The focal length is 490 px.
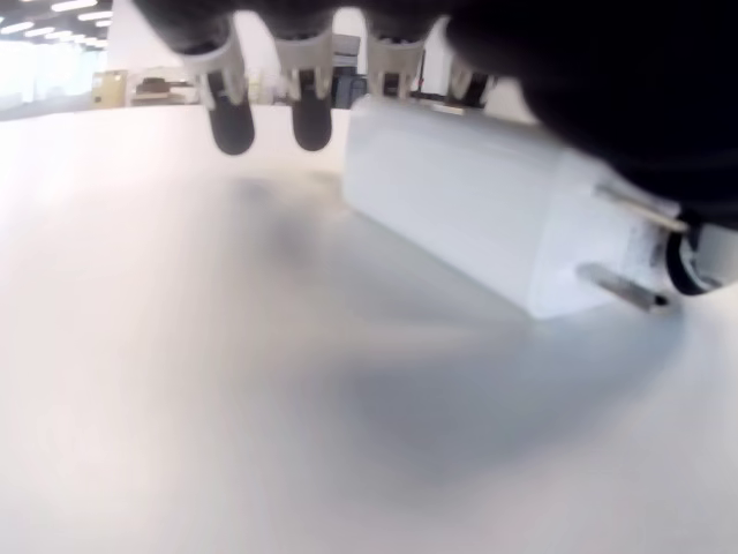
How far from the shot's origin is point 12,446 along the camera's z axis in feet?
0.128

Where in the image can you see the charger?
[484, 221]
